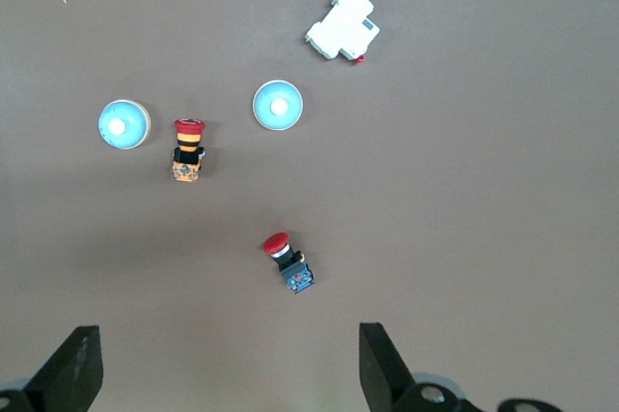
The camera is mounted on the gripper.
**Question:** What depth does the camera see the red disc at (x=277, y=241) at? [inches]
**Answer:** 22.9in

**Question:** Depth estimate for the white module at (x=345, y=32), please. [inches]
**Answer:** 20.5in

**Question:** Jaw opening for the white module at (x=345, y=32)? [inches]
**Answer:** 3.2in

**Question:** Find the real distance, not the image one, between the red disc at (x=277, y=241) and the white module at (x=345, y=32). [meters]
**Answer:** 0.277m

